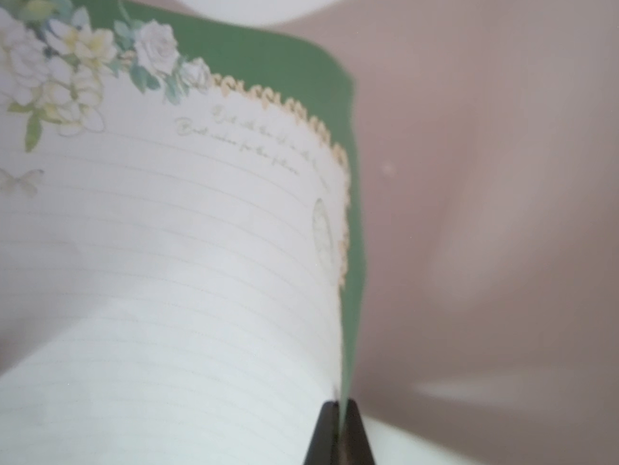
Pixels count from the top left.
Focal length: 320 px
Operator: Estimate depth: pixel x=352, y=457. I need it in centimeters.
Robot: 6.9
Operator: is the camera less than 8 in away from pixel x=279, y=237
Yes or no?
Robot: yes
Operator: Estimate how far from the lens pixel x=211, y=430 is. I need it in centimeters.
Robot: 12.2
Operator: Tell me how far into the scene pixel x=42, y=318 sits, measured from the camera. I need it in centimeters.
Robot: 12.3
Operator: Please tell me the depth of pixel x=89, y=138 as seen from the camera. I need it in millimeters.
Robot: 106
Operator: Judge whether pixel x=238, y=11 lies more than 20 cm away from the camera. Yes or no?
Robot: no
